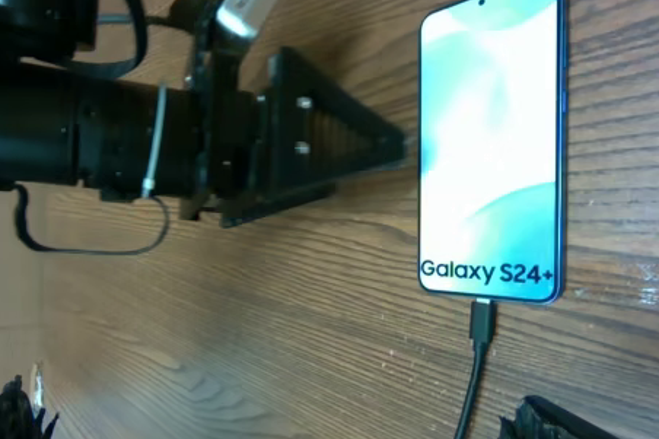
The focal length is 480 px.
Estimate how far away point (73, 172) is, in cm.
22.4
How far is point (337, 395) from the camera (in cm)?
32.8
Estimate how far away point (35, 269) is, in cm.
82.7
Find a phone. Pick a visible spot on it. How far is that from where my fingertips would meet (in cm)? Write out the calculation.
Where the fingertips would meet: at (283, 418), depth ≈ 9.5 cm
Phone: at (494, 40), depth ≈ 23.7 cm
Forward = object depth − fingertip depth = 23.7 − 9.5 = 14.2 cm
Right of the fingertips ≈ 10.6 cm
Down from the fingertips ≈ -13.8 cm
Total distance = √(forward² + right² + down²) = √(14.2² + 10.6² + (-13.8)²) = 22.5 cm
